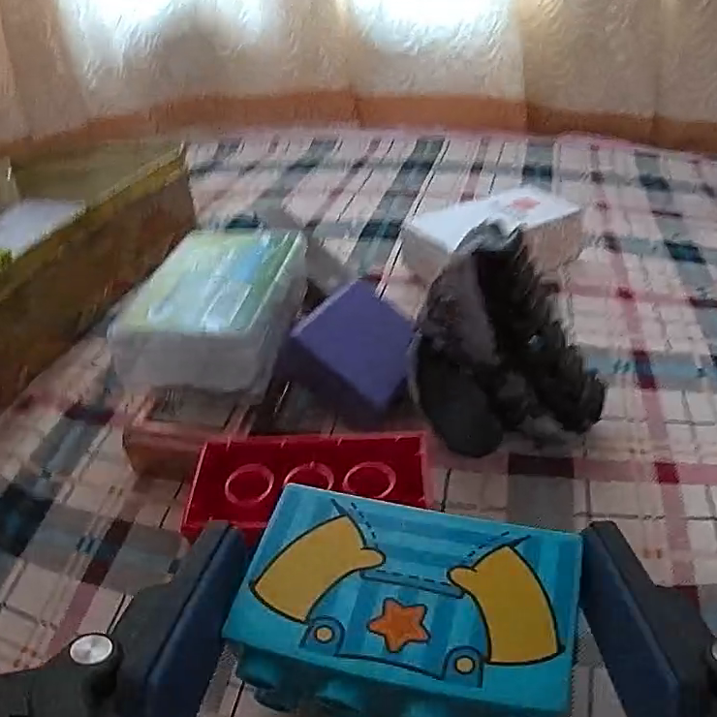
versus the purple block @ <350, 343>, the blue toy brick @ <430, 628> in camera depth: closer
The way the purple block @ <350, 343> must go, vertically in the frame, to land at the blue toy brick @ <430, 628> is down.
